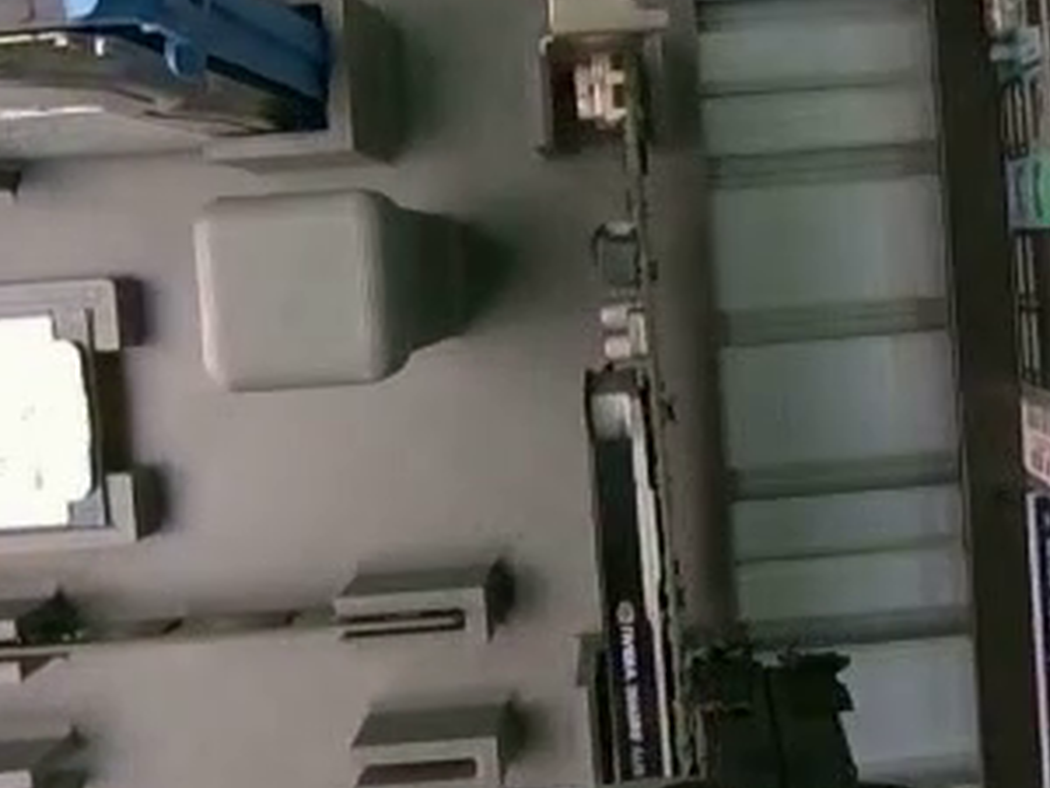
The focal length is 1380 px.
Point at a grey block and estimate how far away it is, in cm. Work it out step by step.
Location: (323, 281)
Edge pixels: (327, 195), (340, 384)
Size in pixels = sqrt((340 - 327)**2 + (384 - 195)**2) = 189 px
True size ~ 2.8 cm
Depth = focal length * true size / size in pixels = 1380 * 2.8 / 189 = 20.4 cm
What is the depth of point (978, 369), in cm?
33.6
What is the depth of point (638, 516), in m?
0.270
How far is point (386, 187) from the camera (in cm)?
34.1
